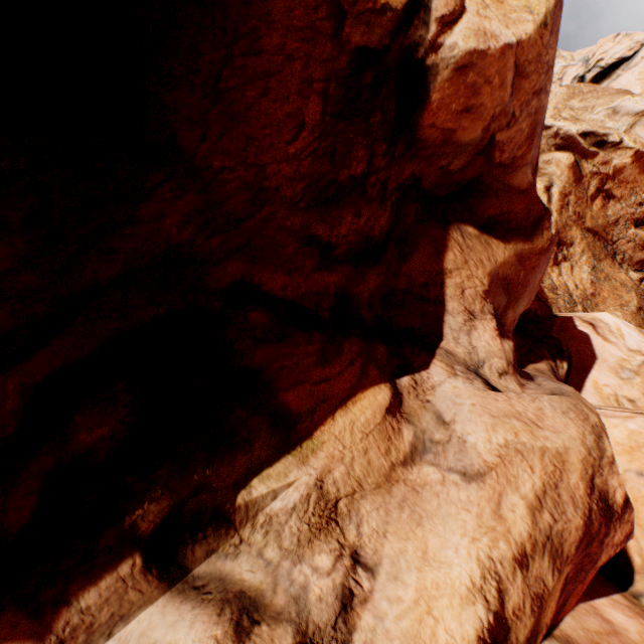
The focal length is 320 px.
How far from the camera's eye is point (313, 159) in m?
3.82

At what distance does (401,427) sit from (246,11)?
177 inches

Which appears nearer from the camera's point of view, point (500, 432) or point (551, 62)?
point (500, 432)

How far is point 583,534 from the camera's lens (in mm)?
3330

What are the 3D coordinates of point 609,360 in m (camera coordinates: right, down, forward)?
(9.08, 1.22, 10.17)

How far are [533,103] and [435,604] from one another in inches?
274

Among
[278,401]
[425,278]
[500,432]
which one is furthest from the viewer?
[425,278]

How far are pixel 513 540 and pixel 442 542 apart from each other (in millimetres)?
704

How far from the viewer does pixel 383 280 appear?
464 centimetres

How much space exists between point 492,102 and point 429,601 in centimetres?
578

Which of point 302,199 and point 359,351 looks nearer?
point 359,351

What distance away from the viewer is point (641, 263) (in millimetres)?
16172

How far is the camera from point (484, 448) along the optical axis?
11.0ft

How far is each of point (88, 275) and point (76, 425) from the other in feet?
4.53

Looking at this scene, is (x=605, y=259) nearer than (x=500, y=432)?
No

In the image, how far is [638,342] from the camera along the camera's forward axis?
1106 cm

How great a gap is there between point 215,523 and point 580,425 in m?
3.97

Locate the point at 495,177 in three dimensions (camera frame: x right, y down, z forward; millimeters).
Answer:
(2914, -2424, 5406)

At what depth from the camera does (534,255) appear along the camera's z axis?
565 centimetres

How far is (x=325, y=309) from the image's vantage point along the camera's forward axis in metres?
3.97

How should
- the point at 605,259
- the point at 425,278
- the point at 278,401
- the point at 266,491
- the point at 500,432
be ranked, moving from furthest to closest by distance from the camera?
the point at 605,259
the point at 425,278
the point at 500,432
the point at 278,401
the point at 266,491

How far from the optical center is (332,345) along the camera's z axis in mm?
3506

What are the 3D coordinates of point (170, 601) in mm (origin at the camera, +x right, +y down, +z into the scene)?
(-1159, 2137, 2465)
